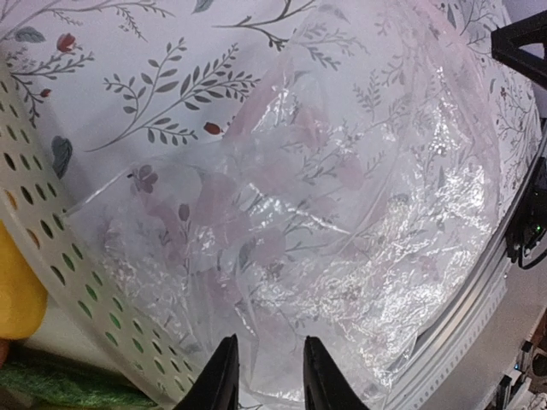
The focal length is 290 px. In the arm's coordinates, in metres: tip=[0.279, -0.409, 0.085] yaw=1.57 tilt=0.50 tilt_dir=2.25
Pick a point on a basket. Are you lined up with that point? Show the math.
Basket: at (35, 200)
Spot straight below the gripper: (218, 269)
Gap right in the picture ≈ -0.082 m
Gap up in the picture ≈ 0.054 m
Picture right, in the arm's axes = (cos(yaw), sin(yaw)) = (cos(1.57), sin(1.57)) = (0.001, 1.000)
Picture up, in the arm's axes = (-sin(yaw), cos(yaw)) = (-1.000, 0.001)
Move = gap right × picture right + gap up × picture up = -0.082 × (0.001, 1.000) + 0.054 × (-1.000, 0.001) = (-0.054, -0.082) m
New position = tip + move = (0.279, -0.409) + (-0.054, -0.082) = (0.225, -0.491) m
Distance to move = √((-0.054)² + (-0.082)²) = 0.098 m
Lined up (within 0.02 m)? 0.098 ≥ 0.02, so no
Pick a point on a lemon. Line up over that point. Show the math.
Lemon: at (23, 296)
Spot straight below the gripper: (218, 269)
Gap right in the picture ≈ -0.093 m
Gap up in the picture ≈ 0.018 m, after correcting for the viewing angle (in raw pixels, the point is below the landing spot)
Picture right, in the arm's axes = (cos(yaw), sin(yaw)) = (cos(1.57), sin(1.57)) = (0.001, 1.000)
Picture up, in the arm's axes = (-sin(yaw), cos(yaw)) = (-1.000, 0.001)
Move = gap right × picture right + gap up × picture up = -0.093 × (0.001, 1.000) + 0.018 × (-1.000, 0.001) = (-0.018, -0.093) m
New position = tip + move = (0.279, -0.409) + (-0.018, -0.093) = (0.261, -0.502) m
Distance to move = √((-0.018)² + (-0.093)²) = 0.095 m
Lined up before the move (within 0.02 m)? 0.095 ≥ 0.02, so no
